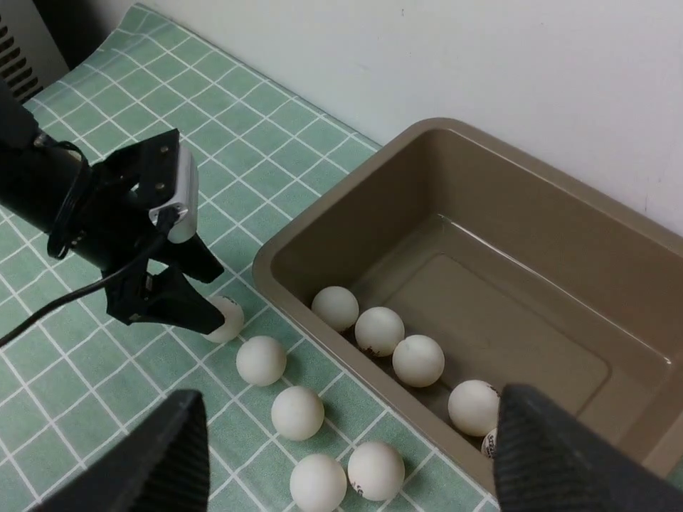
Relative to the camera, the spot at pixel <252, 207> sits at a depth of 666 mm.
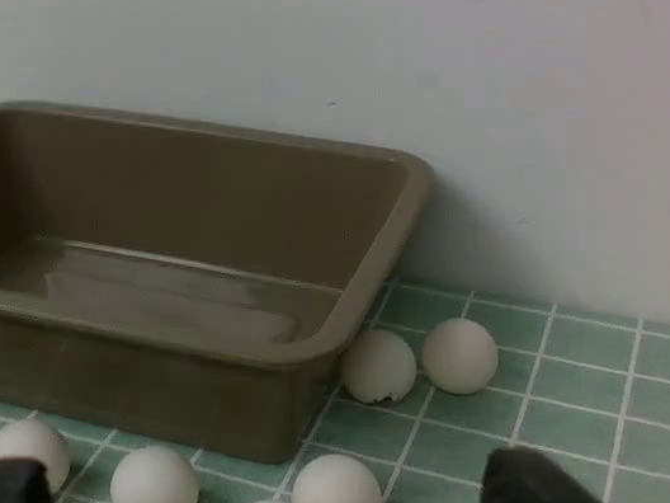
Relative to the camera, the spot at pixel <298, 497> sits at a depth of 519 mm.
